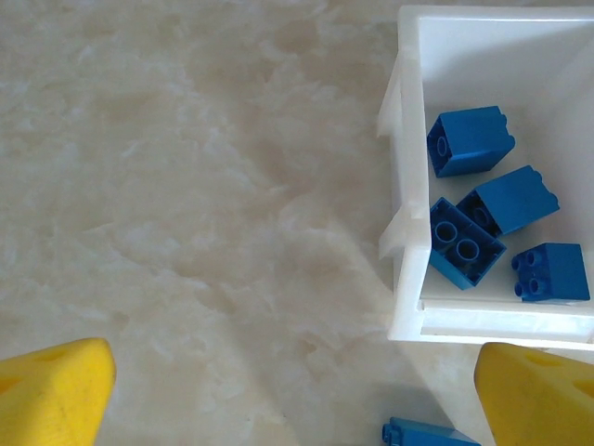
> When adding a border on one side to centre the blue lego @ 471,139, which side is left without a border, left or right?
left
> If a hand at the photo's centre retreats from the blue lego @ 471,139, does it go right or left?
left
